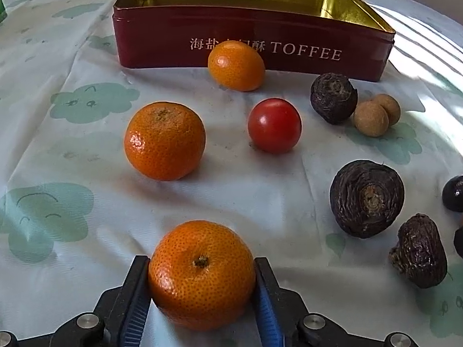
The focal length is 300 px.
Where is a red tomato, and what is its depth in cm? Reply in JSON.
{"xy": [275, 121], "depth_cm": 15.1}
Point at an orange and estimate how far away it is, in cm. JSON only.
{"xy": [202, 268], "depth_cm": 9.8}
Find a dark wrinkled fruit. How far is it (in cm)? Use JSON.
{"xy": [367, 191], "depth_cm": 12.7}
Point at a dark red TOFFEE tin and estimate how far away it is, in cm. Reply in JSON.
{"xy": [175, 11], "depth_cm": 18.4}
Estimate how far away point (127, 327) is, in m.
0.077
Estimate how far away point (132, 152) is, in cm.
14.1
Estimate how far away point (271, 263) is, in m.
0.129
